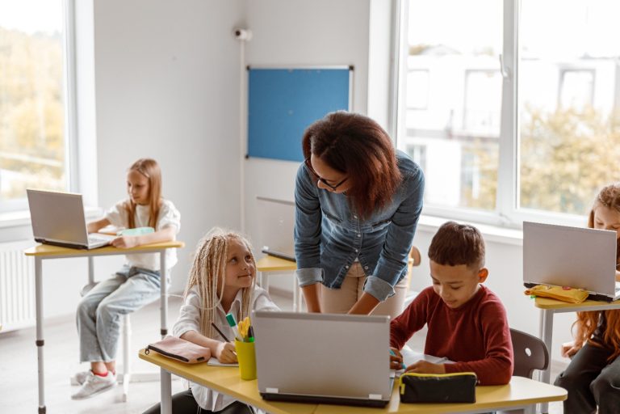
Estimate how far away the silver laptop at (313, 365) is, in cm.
172.8
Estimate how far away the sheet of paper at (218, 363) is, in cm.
205.1
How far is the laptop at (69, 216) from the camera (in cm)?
333.2
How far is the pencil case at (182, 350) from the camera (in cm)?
208.8
